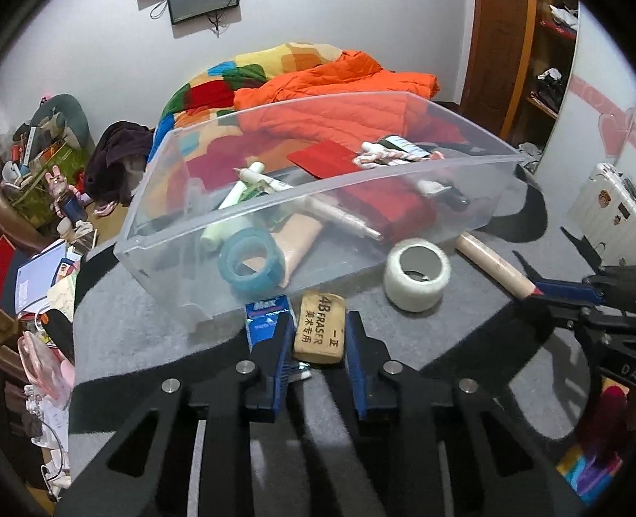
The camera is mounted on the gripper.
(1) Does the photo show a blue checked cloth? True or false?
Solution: false
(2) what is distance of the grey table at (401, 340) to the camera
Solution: 12.8 centimetres
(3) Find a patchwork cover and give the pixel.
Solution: (223, 95)
